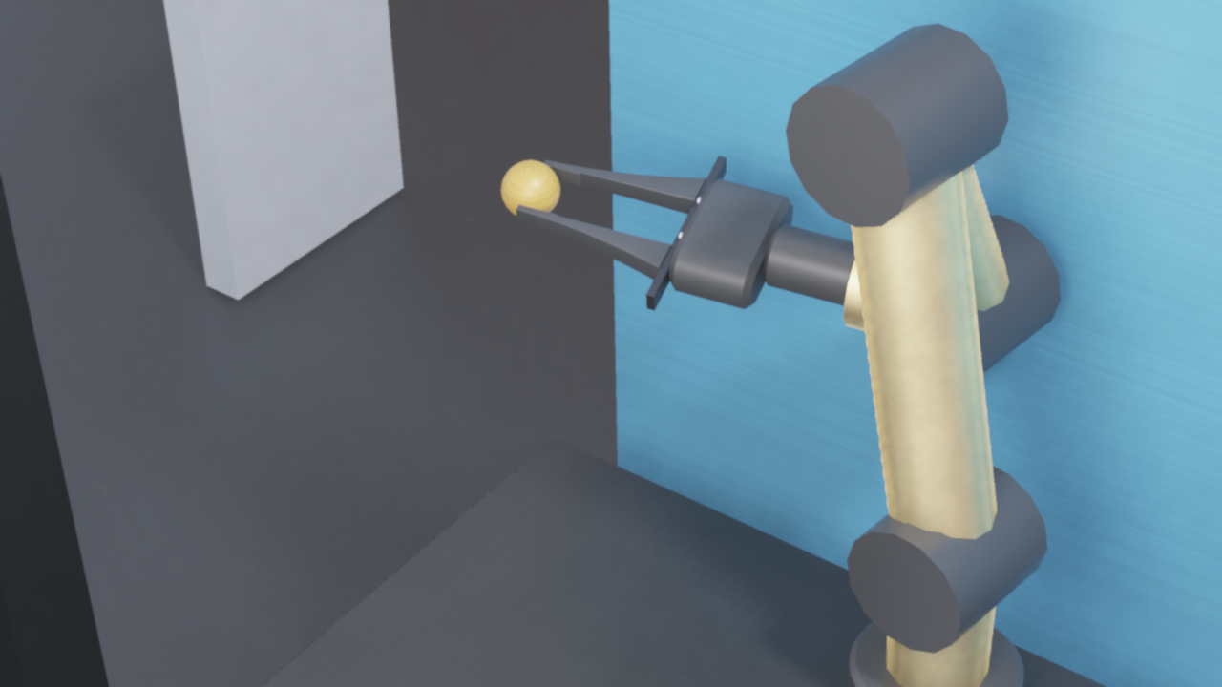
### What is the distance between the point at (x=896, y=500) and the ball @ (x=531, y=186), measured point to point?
0.34 m

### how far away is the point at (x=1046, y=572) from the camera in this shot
1.57 m

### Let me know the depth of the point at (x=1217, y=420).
1.42 m

